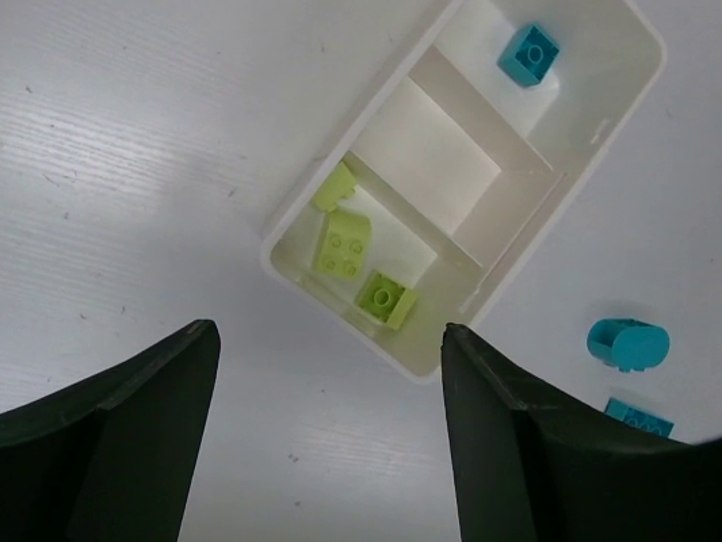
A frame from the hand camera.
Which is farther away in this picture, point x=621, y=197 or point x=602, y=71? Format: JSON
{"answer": "point x=621, y=197"}
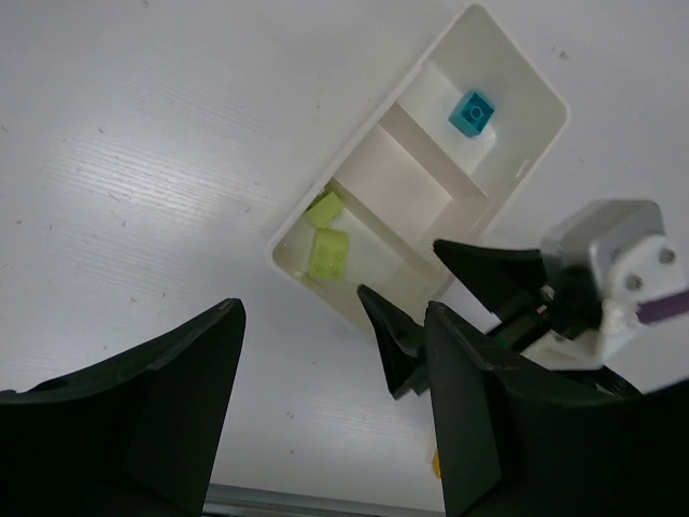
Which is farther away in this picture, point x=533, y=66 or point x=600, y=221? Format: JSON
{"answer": "point x=533, y=66"}
